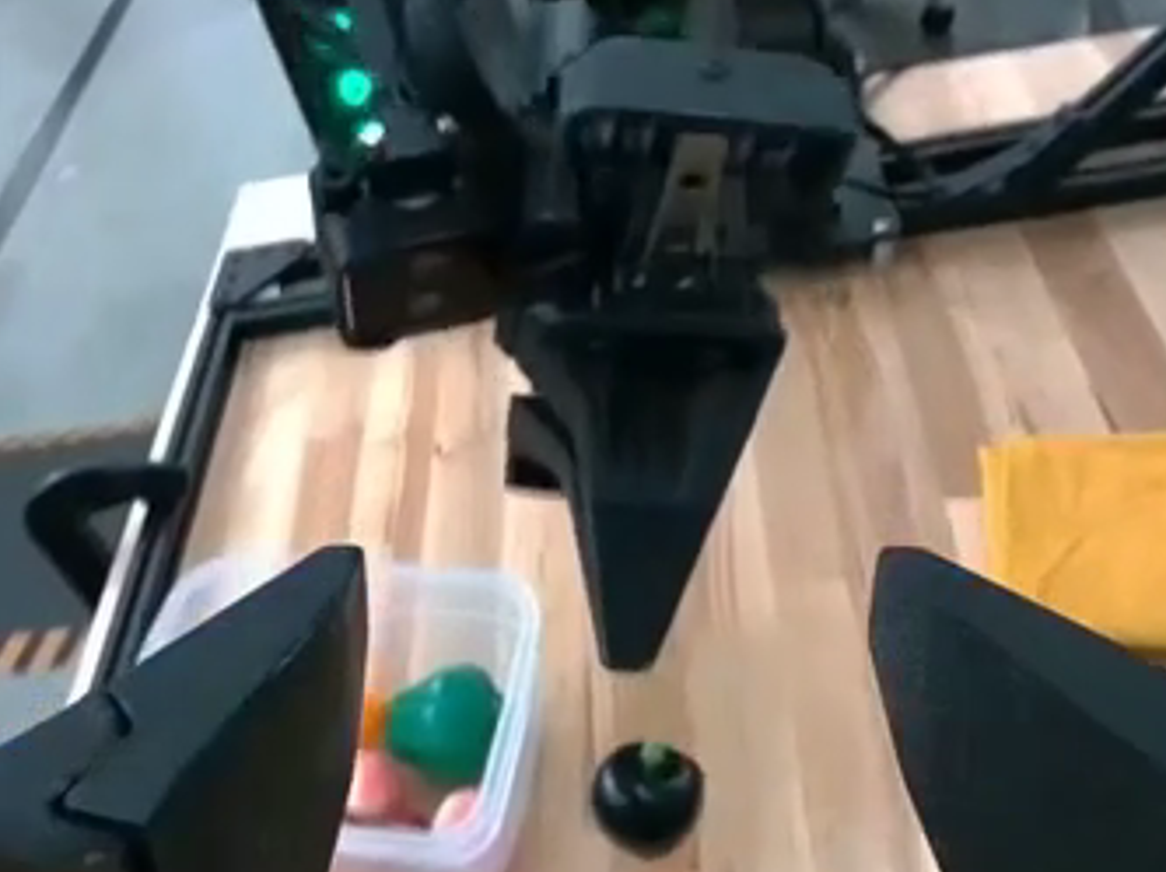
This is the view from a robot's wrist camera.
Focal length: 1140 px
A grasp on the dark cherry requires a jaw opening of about 1.7 in.
